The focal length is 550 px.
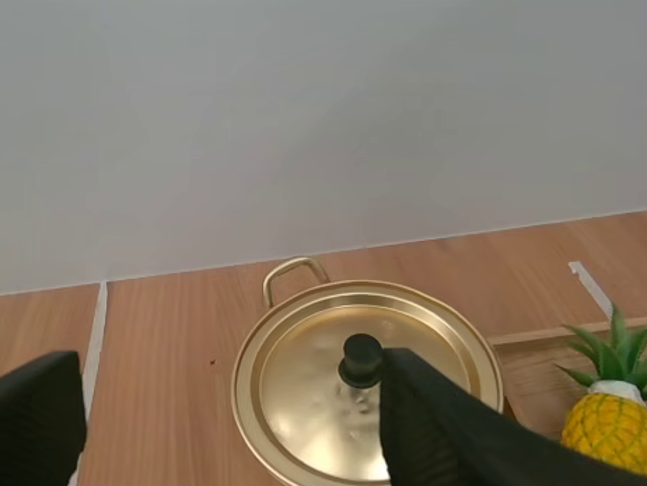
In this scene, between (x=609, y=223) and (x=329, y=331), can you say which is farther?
(x=609, y=223)

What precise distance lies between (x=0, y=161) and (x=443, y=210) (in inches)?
15.82

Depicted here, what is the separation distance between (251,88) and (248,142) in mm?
49

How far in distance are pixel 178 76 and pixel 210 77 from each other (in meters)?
0.025

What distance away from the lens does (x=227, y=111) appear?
0.437 m

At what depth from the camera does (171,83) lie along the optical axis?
41.3cm

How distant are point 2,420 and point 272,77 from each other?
1.232 feet

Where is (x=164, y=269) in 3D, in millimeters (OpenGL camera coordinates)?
(-160, -27, -539)

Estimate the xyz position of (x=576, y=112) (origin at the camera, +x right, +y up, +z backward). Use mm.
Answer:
(222, 115, -492)

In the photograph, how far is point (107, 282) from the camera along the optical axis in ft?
1.752

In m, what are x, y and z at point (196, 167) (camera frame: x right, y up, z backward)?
(-0.110, 0.066, -0.467)

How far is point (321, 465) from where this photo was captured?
1.035 ft

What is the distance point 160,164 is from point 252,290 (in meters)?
0.147

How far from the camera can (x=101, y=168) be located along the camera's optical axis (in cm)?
45.3

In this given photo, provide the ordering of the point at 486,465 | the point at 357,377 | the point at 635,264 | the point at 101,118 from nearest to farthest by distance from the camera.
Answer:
the point at 486,465, the point at 357,377, the point at 101,118, the point at 635,264

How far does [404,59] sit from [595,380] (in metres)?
0.270

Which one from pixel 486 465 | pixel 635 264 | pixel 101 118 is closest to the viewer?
pixel 486 465

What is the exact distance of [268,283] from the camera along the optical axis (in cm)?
40.9

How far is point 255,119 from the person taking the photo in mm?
446

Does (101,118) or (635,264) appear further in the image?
(635,264)

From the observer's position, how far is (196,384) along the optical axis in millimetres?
441

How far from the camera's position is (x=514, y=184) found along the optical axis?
536 mm

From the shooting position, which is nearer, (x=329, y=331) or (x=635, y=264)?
(x=329, y=331)
